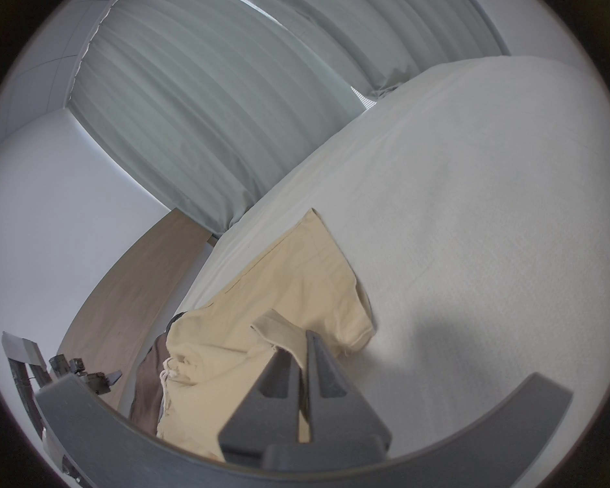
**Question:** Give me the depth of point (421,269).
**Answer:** 10.3 cm

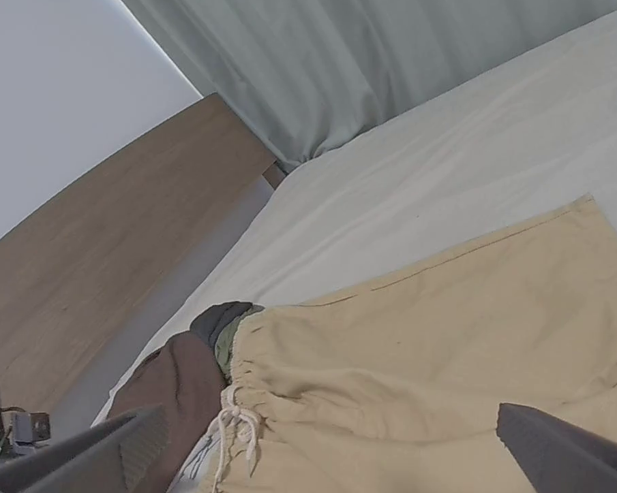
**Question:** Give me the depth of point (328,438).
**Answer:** 25.6 cm

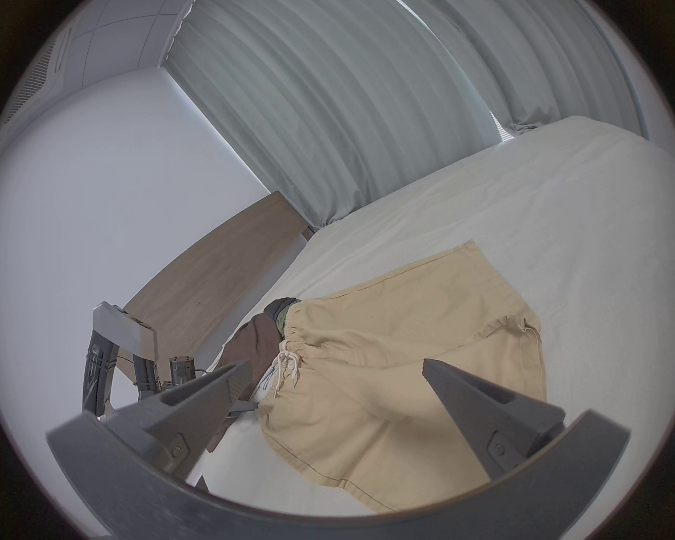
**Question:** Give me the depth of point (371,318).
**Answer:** 35.2 cm

